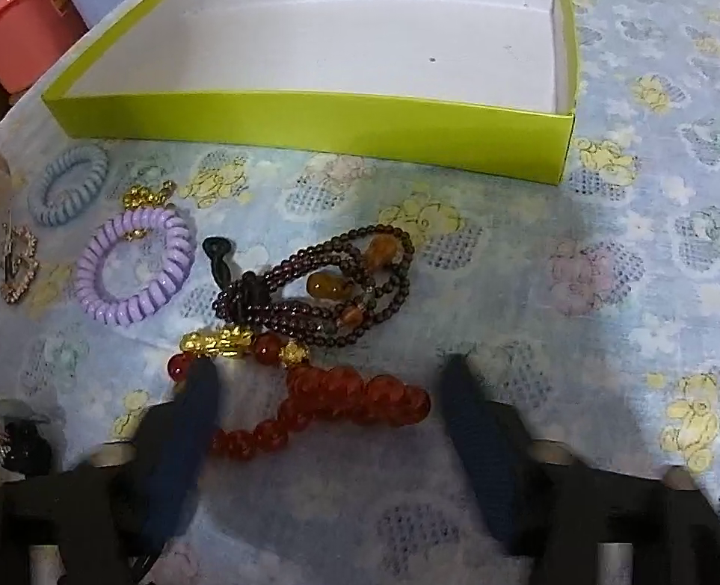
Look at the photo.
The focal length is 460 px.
[request] From where the camera stands, is the surface at x=209, y=423 or the surface at x=149, y=487 closer? Answer in a sentence.
[reply] The surface at x=149, y=487 is in front.
[request] From where the camera stands, is the surface at x=11, y=282 or the surface at x=92, y=503 closer? Answer in a sentence.
[reply] The surface at x=92, y=503 is in front.
[request] From where the camera stands, is the surface at x=621, y=18 or the surface at x=244, y=119 closer? Answer in a sentence.
[reply] The surface at x=244, y=119 is in front.
[request] Estimate how far from the lens the surface at x=629, y=302 is. Answer in a sentence.
[reply] It's 13.0 centimetres away.
[request] Say how far the surface at x=209, y=423 is from the surface at x=92, y=503. Answer in a sentence.
[reply] I'd say 4.4 centimetres.
[request] What is the distance between the surface at x=629, y=302 and the surface at x=11, y=282, measured point to point? Tell me briefly.
[reply] roughly 25.8 centimetres
